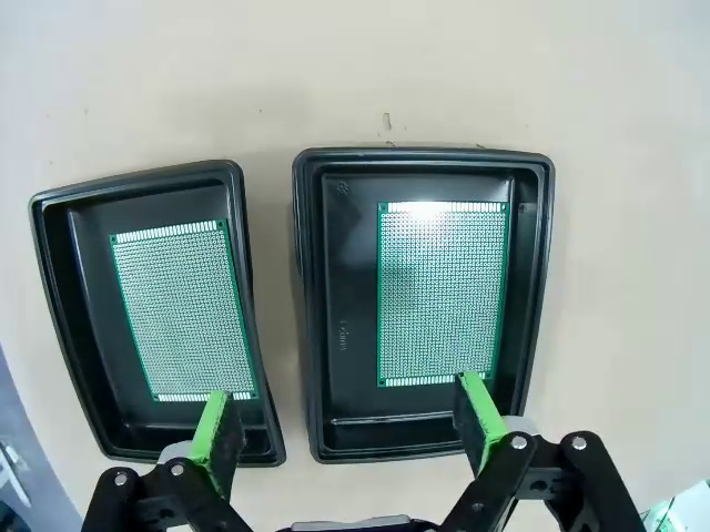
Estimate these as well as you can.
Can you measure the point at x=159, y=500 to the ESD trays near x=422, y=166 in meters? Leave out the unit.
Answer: 0.189
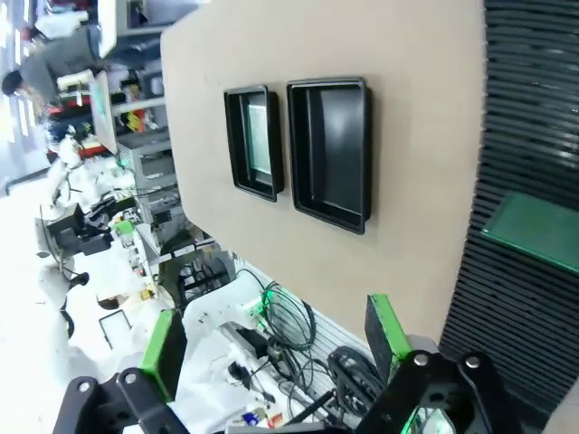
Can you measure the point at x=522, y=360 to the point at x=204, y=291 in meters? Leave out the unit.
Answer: 3.716
